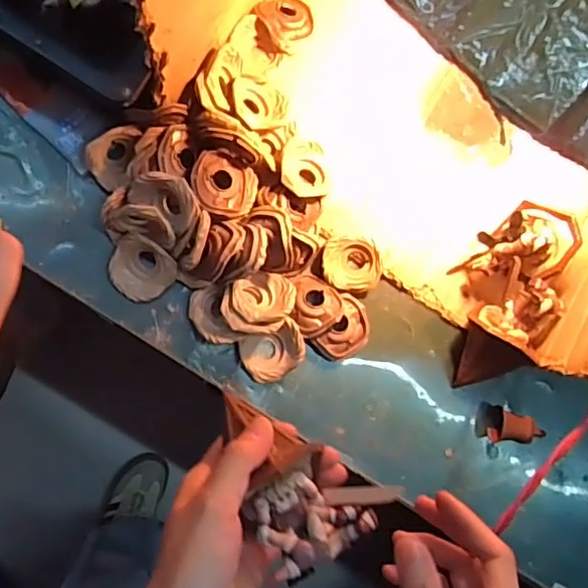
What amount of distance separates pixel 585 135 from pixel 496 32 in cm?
5.5

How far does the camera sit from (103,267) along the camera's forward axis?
0.440 m

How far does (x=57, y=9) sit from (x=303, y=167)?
216 millimetres

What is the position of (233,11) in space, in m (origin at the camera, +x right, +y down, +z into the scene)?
(-0.047, -0.217, 0.438)

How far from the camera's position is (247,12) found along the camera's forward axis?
0.461 metres

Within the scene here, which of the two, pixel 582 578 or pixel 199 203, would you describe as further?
pixel 582 578

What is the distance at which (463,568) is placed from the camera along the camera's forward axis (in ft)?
1.145

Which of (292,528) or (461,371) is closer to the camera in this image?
(292,528)

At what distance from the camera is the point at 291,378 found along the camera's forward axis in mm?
473

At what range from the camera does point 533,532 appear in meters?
0.510

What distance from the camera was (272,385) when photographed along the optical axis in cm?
46.5

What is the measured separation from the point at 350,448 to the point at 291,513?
17.8 cm

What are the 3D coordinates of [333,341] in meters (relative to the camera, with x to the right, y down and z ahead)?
(0.030, 0.038, 0.472)

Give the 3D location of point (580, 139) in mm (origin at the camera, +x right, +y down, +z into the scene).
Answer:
(113, -62, 243)

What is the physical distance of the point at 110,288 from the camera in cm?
44.3

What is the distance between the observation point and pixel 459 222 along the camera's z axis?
0.526 meters

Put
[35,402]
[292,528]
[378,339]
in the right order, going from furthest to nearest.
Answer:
1. [35,402]
2. [378,339]
3. [292,528]

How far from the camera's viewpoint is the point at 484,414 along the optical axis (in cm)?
51.0

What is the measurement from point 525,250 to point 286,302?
0.606 ft

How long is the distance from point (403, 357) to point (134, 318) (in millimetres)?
231

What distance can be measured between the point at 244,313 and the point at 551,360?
0.811ft

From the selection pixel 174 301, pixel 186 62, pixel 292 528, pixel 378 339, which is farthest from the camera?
pixel 378 339

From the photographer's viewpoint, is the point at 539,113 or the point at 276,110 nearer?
the point at 539,113
